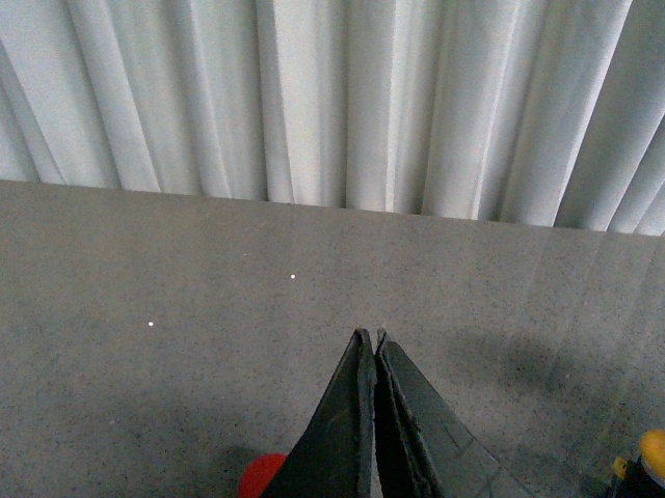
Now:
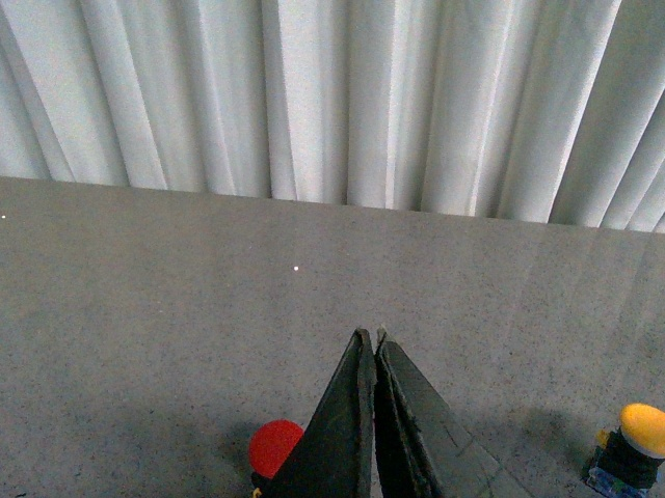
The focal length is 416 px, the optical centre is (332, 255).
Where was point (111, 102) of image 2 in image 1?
[101, 102]
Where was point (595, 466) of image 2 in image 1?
[613, 496]
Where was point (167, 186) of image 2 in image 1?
[160, 188]
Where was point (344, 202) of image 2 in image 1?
[343, 206]
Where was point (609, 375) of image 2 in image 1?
[622, 392]
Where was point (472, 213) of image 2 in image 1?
[475, 216]
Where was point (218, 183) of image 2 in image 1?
[212, 185]
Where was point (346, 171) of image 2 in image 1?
[345, 174]
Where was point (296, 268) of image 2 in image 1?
[293, 276]
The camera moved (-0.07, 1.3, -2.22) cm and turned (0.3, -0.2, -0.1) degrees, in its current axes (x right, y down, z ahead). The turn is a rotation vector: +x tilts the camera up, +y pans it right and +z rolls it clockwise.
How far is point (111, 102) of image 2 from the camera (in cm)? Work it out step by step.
In image 1: (101, 102)
Lens distortion: small
With the camera's turn undone = (101, 102) rotated by (-0.3, 0.2, 0.1) degrees = (104, 104)
Parallax in x = 104 - 111 = -7 px, too small to triangulate
Depth by eye ≈ 67.3 cm
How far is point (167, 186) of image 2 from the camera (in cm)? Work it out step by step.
In image 1: (160, 188)
Lens distortion: small
With the camera's turn undone = (160, 188) rotated by (-0.3, 0.2, 0.1) degrees = (162, 190)
Parallax in x = 162 - 167 = -5 px, too small to triangulate
Depth by eye ≈ 77.9 cm
